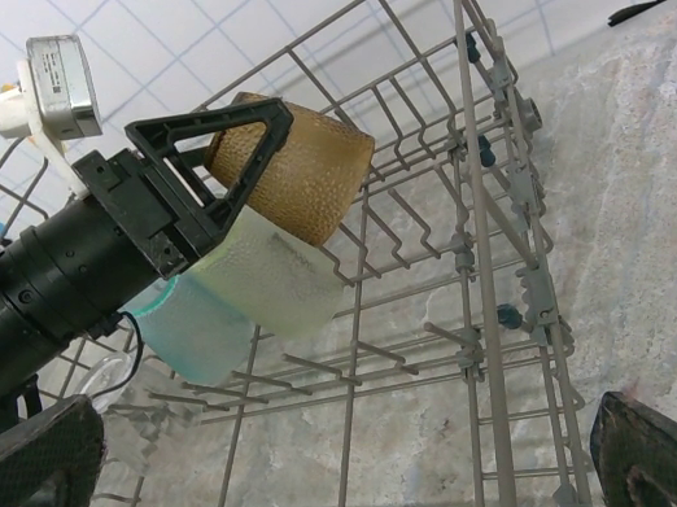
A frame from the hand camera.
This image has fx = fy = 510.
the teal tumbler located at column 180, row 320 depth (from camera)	38.1 centimetres
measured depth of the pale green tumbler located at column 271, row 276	34.7 centimetres
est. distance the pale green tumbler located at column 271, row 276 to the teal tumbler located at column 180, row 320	8.7 centimetres
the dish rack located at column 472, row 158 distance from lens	21.0 centimetres
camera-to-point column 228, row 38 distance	51.2 centimetres
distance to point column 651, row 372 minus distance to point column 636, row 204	-5.8 centimetres
